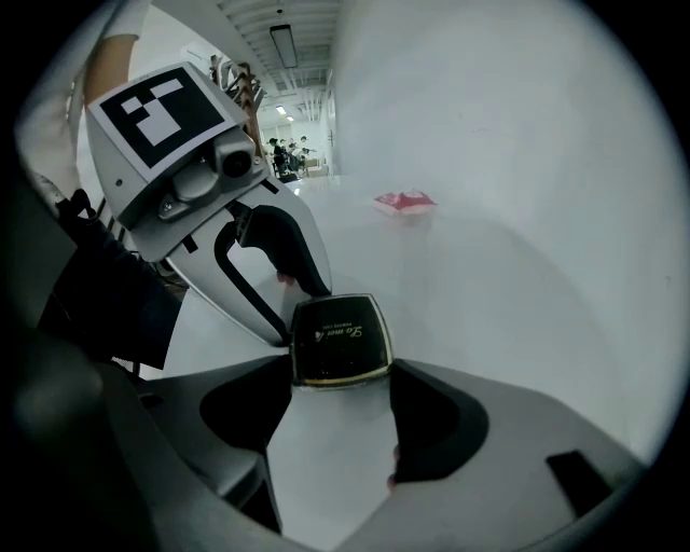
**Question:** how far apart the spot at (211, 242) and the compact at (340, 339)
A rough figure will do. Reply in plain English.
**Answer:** About 0.10m, straight-line.

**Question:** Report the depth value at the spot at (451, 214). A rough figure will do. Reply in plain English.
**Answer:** That's 0.27m.

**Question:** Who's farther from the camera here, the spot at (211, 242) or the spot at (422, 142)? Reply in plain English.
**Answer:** The spot at (422, 142) is more distant.

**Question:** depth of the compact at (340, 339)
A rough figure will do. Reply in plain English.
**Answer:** Somewhere near 0.10m.

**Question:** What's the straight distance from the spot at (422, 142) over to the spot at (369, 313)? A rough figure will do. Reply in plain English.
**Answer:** approx 0.61m

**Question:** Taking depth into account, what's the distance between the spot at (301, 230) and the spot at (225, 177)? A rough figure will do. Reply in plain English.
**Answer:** 0.06m or so.

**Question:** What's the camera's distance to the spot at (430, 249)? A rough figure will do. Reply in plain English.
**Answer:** Its depth is about 0.19m.

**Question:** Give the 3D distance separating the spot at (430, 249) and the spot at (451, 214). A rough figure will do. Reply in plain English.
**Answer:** Somewhere around 0.15m.

